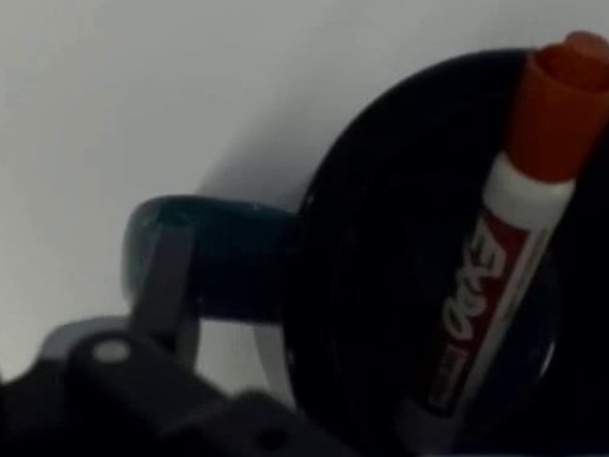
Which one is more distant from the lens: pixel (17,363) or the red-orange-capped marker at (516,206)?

pixel (17,363)

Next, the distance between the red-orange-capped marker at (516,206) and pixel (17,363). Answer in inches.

5.6 inches

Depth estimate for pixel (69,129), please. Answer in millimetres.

253 millimetres

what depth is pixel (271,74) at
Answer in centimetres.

26.5 centimetres

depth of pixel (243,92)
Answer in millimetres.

263 millimetres

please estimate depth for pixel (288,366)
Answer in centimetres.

17.0 centimetres

